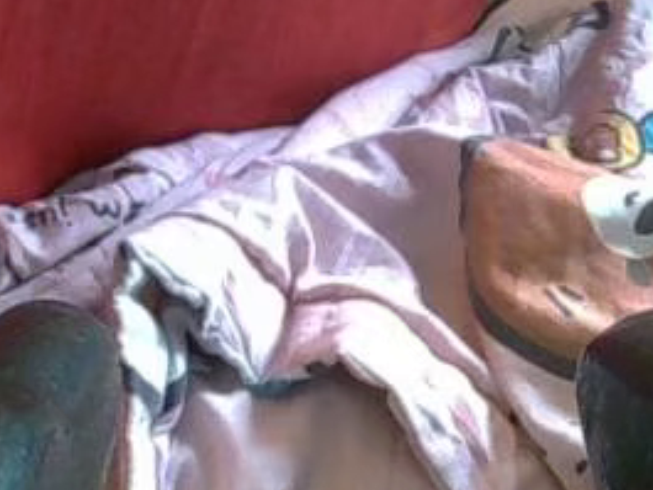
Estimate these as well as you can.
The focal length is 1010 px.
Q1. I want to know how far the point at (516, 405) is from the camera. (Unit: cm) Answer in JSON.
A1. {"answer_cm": 45.2}

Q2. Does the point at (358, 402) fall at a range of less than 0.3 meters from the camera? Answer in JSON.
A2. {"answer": false}

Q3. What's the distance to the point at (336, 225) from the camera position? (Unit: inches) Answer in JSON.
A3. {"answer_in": 19.4}

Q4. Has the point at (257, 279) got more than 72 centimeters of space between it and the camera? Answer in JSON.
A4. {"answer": false}

